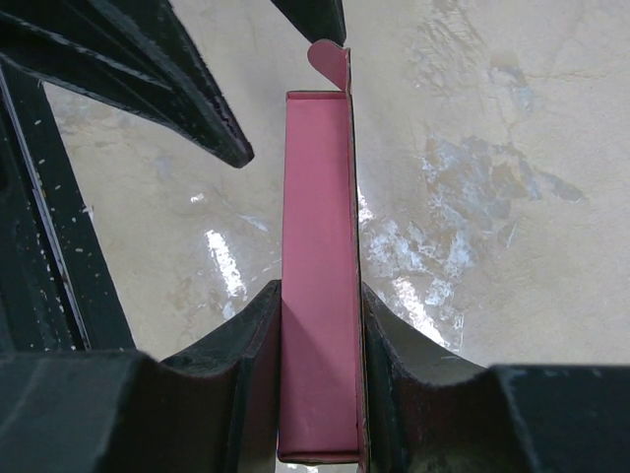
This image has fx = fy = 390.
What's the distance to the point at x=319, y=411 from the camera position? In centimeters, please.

11.2 centimeters.

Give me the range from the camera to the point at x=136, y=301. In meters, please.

0.290 meters.

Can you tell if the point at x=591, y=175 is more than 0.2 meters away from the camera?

Yes.

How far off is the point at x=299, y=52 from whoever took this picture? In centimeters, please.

32.0 centimeters.

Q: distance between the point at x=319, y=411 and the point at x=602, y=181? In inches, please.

10.8 inches.

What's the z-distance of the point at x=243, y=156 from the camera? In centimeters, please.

13.4 centimeters.

